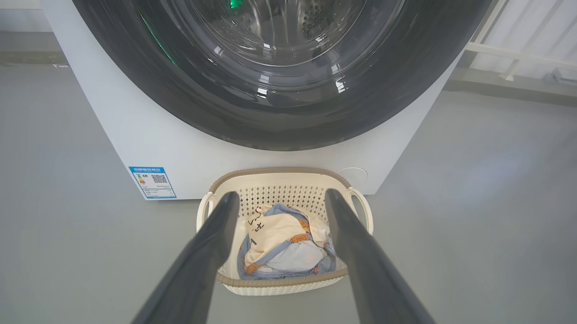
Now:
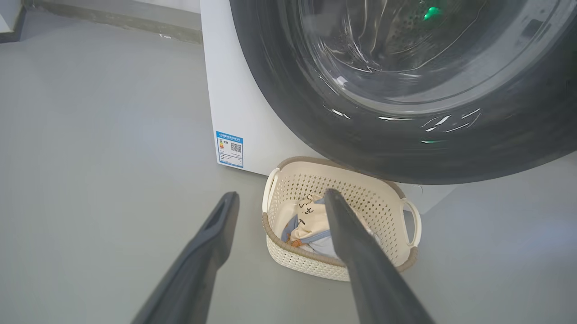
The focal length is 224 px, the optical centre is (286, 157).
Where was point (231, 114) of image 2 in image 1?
[139, 144]
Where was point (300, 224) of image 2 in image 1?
[252, 245]
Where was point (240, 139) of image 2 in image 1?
[161, 169]
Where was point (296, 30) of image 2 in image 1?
[180, 33]
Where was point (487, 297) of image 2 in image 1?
[448, 255]
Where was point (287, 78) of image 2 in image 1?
[186, 90]
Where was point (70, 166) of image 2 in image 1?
out of view
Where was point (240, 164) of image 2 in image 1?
[172, 195]
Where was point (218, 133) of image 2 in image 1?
[132, 168]
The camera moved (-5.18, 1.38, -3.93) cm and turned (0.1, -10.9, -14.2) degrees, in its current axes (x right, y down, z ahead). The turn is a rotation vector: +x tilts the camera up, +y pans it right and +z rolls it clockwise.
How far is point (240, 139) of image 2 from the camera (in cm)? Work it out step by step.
In image 1: (161, 169)
Lens distortion: small
Corrected for the turn = (161, 169) rotated by (-0.1, 10.9, 14.2) degrees = (212, 145)
Disparity in x = 212 − 240 = -28 px
Pixels from centre = 212 − 286 = -74 px
Depth = (focal length × move right − pixels from centre × move ahead) / disparity = (224 × (-5.18) − (-74) × (-3.93)) / (-28) = (-1160.32 − 290.82) / (-28) = -1451.14 / (-28) = 51.8 cm
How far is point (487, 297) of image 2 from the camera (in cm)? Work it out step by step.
In image 1: (448, 255)
Lens distortion: too large to triangulate
Depth by eye ≈ 46.4 cm
